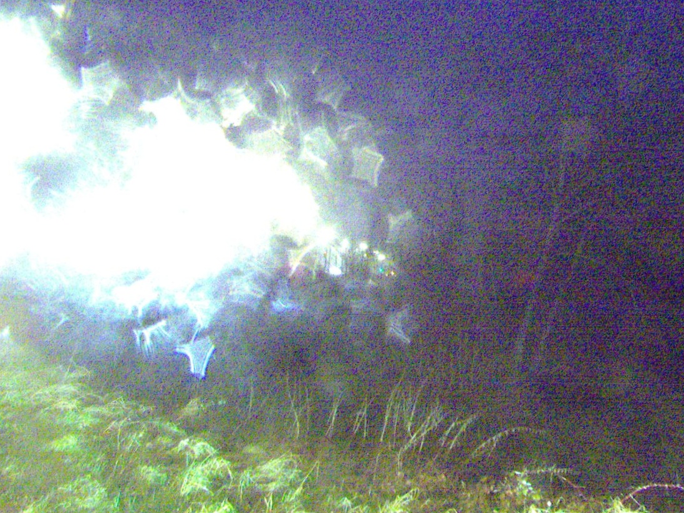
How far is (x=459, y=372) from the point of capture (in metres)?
25.5

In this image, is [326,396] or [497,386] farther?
[497,386]

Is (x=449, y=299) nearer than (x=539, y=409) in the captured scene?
No

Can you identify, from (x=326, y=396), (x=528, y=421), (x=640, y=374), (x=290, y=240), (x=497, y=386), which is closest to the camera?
(x=528, y=421)

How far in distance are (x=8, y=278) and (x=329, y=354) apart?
1605 cm

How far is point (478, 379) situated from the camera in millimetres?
25325

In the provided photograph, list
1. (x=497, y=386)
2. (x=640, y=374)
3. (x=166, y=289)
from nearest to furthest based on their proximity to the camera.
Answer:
(x=497, y=386) < (x=640, y=374) < (x=166, y=289)

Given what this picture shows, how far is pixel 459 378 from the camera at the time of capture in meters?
25.5

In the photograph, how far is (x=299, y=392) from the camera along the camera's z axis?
2333 centimetres

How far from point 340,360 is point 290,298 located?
4016mm

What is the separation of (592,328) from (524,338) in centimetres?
459

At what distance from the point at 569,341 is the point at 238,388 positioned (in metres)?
15.3

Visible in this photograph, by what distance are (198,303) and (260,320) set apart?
3141 millimetres

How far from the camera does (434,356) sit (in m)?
24.0

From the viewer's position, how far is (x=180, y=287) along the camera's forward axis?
1275 inches

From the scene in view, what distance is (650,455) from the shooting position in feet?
65.7

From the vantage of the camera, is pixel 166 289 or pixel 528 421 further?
pixel 166 289

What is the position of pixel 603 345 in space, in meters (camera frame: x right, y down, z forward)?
(12.23, 3.97, 27.94)

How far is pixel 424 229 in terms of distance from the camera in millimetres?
75624

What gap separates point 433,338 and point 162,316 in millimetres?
11154

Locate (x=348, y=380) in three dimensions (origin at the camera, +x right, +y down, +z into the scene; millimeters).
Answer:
(328, 5768, 29469)

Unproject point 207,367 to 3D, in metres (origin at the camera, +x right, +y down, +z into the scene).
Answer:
(-4.84, 3.88, 22.51)

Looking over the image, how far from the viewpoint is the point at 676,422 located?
25824mm
